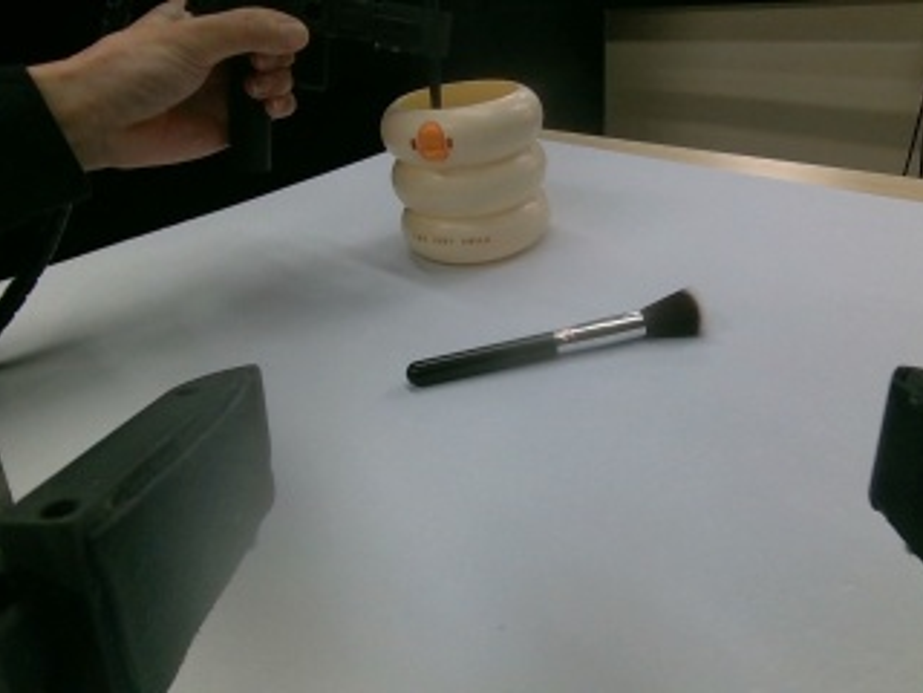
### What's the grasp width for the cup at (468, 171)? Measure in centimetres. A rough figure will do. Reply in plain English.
Edge to edge, the cup at (468, 171) spans 9 cm.

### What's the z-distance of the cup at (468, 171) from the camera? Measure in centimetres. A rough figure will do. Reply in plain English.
The distance from the camera to the cup at (468, 171) comes out to 37 cm.

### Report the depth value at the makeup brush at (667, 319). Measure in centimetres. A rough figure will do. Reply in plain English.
The camera is separated from the makeup brush at (667, 319) by 31 cm.

